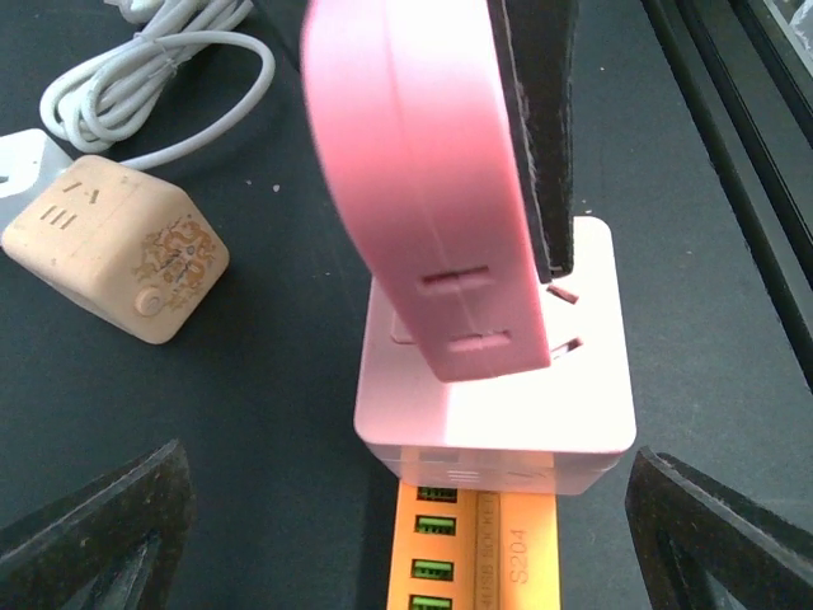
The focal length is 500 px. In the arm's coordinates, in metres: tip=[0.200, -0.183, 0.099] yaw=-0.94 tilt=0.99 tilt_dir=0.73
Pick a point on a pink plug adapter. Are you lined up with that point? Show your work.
Pink plug adapter: at (419, 191)
Spot straight below the gripper: (442, 525)
Offset right in the image ≈ 0.010 m, ignoring height (the point only appears left of the landing spot because of the viewpoint)
Offset up in the image ≈ 0.011 m
Image right, in the arm's axes = (cos(yaw), sin(yaw)) = (cos(-0.94), sin(-0.94)) = (0.590, -0.808)
Image up, in the arm's axes = (-sin(yaw), cos(yaw)) = (0.808, 0.590)
Move = offset right × image right + offset up × image up = 0.010 × (0.590, -0.808) + 0.011 × (0.808, 0.590) = (0.015, -0.002) m
Target = tip + move = (0.200, -0.183) + (0.015, -0.002) = (0.215, -0.185) m
Distance to move = √(0.015² + (-0.002)²) = 0.015 m
Lined up (within 0.02 m)? 0.015 < 0.02, so yes
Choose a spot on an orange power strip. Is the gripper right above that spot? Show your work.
Orange power strip: at (477, 547)
Spot straight below the gripper: (442, 525)
Offset right in the image ≈ 0.010 m
Offset up in the image ≈ -0.006 m
Image right, in the arm's axes = (cos(yaw), sin(yaw)) = (cos(-0.94), sin(-0.94)) = (0.590, -0.808)
Image up, in the arm's axes = (-sin(yaw), cos(yaw)) = (0.808, 0.590)
Move = offset right × image right + offset up × image up = 0.010 × (0.590, -0.808) + (-0.006) × (0.808, 0.590) = (0.001, -0.012) m
Target = tip + move = (0.200, -0.183) + (0.001, -0.012) = (0.201, -0.195) m
Distance to move = √(0.001² + (-0.012)²) = 0.012 m
Lined up (within 0.02 m)? 0.012 < 0.02, so yes
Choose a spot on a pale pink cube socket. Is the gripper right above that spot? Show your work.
Pale pink cube socket: at (508, 408)
Spot straight below the gripper: (442, 525)
Offset right in the image ≈ 0.020 m
Offset up in the image ≈ 0.015 m
Image right, in the arm's axes = (cos(yaw), sin(yaw)) = (cos(-0.94), sin(-0.94)) = (0.590, -0.808)
Image up, in the arm's axes = (-sin(yaw), cos(yaw)) = (0.808, 0.590)
Move = offset right × image right + offset up × image up = 0.020 × (0.590, -0.808) + 0.015 × (0.808, 0.590) = (0.024, -0.007) m
Target = tip + move = (0.200, -0.183) + (0.024, -0.007) = (0.224, -0.190) m
Distance to move = √(0.024² + (-0.007)²) = 0.025 m
Lined up (within 0.02 m)? 0.025 ≥ 0.02, so no
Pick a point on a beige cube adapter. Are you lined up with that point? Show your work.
Beige cube adapter: at (121, 248)
Spot straight below the gripper: (442, 525)
Offset right in the image ≈ -0.118 m
Offset up in the image ≈ 0.094 m
Image right, in the arm's axes = (cos(yaw), sin(yaw)) = (cos(-0.94), sin(-0.94)) = (0.590, -0.808)
Image up, in the arm's axes = (-sin(yaw), cos(yaw)) = (0.808, 0.590)
Move = offset right × image right + offset up × image up = -0.118 × (0.590, -0.808) + 0.094 × (0.808, 0.590) = (0.006, 0.151) m
Target = tip + move = (0.200, -0.183) + (0.006, 0.151) = (0.206, -0.032) m
Distance to move = √(0.006² + 0.151²) = 0.151 m
Lined up (within 0.02 m)? 0.151 ≥ 0.02, so no
